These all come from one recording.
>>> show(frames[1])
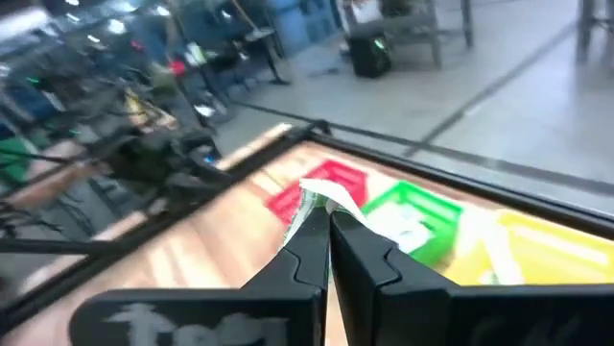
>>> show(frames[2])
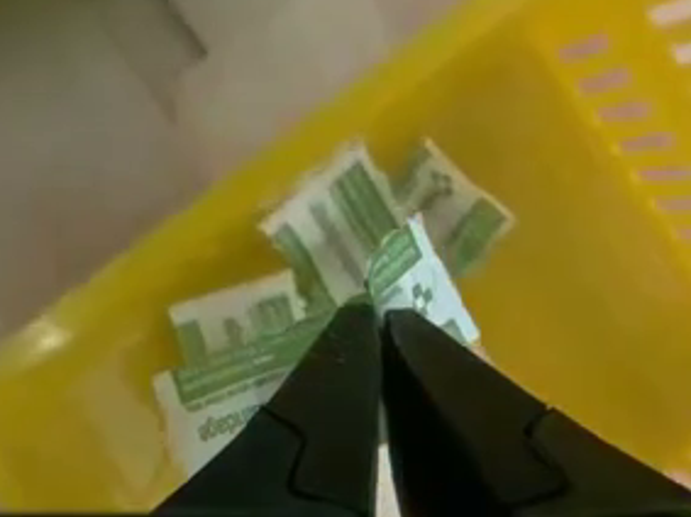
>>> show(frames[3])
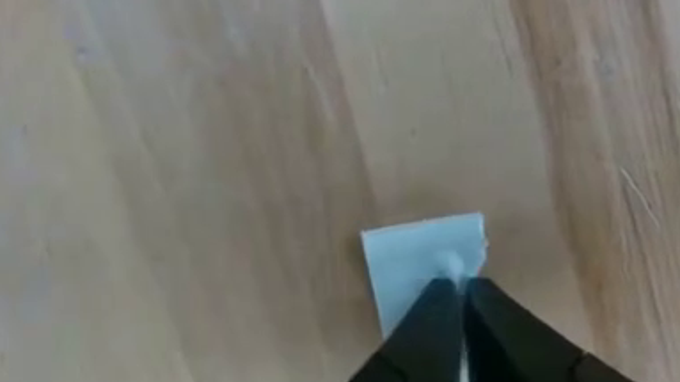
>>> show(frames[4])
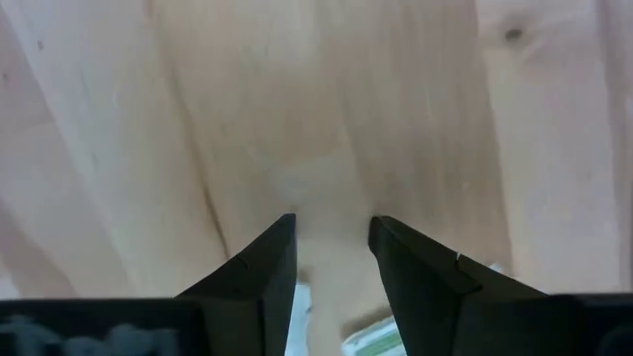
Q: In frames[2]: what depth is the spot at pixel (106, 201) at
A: 0.14 m.
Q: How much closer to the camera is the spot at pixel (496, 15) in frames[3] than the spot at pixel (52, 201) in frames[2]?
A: 0.05 m.
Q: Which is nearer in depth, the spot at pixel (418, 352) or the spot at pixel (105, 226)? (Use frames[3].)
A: The spot at pixel (418, 352).
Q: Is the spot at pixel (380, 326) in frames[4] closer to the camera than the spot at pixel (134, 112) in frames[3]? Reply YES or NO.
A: NO.
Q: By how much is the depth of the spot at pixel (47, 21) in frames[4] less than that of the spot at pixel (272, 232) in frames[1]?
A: 0.47 m.
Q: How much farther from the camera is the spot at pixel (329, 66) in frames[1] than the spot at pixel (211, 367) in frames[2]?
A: 4.30 m.
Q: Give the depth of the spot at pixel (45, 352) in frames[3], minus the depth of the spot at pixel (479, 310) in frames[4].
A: 0.05 m.
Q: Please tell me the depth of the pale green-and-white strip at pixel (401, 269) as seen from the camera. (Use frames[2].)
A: 0.13 m.
